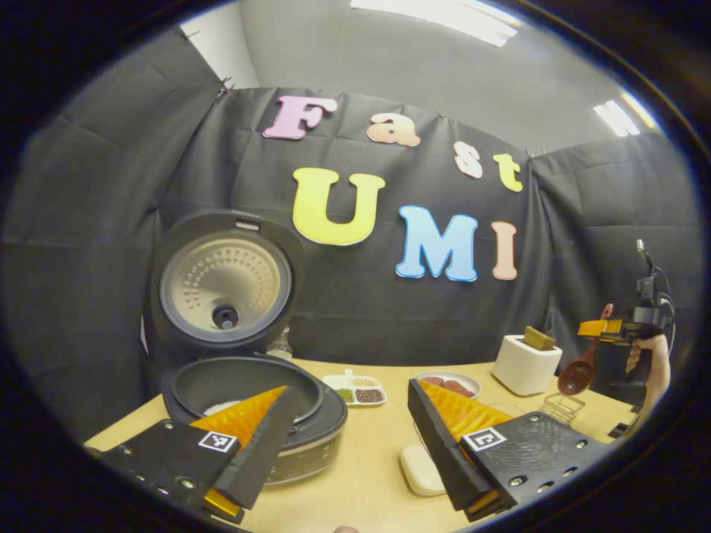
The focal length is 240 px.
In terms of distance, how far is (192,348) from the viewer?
29.8 cm

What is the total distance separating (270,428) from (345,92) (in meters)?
1.445

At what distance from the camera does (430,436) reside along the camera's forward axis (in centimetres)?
8.1

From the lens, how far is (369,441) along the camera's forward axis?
35.0 cm

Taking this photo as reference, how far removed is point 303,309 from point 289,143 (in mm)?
775

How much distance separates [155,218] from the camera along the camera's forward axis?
64.6cm

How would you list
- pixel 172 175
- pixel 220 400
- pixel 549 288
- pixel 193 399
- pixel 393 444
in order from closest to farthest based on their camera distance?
pixel 193 399, pixel 220 400, pixel 393 444, pixel 172 175, pixel 549 288

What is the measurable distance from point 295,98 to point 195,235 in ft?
3.699

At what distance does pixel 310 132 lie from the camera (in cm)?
88.4

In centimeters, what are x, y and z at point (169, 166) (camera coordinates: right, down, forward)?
(-76.1, -47.6, 66.1)

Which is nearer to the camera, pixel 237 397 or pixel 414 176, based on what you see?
pixel 237 397

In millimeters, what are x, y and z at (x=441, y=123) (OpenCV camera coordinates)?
(478, -898, 1014)

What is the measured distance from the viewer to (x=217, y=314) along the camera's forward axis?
33.3cm

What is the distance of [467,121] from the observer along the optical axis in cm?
116.7

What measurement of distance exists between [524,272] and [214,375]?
53.21 inches

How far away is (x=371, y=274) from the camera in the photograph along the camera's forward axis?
85.4 centimetres

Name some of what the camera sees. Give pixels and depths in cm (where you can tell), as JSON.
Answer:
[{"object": "wire chopstick holder", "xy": [561, 408]}, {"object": "wooden table", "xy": [373, 482]}, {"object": "wooden spoon", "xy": [578, 377]}, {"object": "rice cooker", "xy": [320, 434], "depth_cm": 20.1}, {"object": "white toaster", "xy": [524, 364], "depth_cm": 53.4}, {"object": "white block", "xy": [421, 469]}]

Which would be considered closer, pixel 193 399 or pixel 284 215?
pixel 193 399
